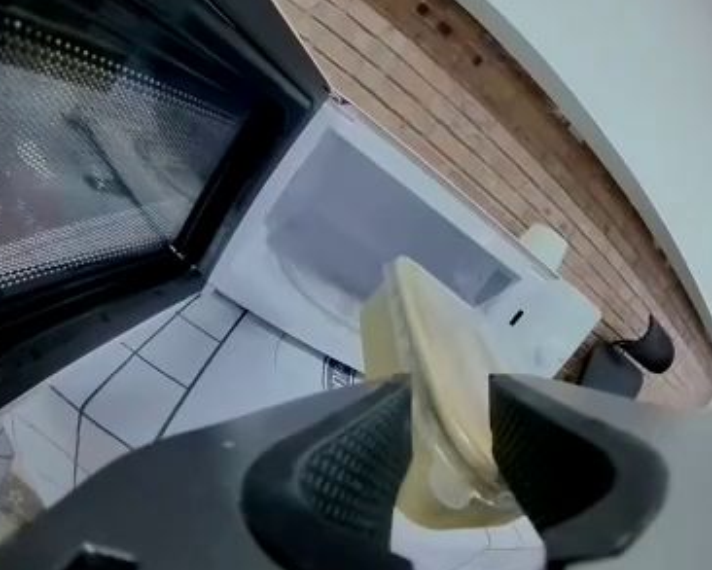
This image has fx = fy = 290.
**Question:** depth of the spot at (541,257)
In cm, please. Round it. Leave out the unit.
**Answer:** 62

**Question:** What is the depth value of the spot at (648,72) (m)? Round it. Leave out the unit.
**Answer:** 0.40

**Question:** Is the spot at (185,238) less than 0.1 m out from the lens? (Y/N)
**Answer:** N

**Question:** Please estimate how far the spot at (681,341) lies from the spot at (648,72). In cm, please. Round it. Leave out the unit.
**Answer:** 142

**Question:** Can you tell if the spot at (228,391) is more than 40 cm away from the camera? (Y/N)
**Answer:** N

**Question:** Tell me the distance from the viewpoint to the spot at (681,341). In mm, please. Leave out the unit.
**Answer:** 955

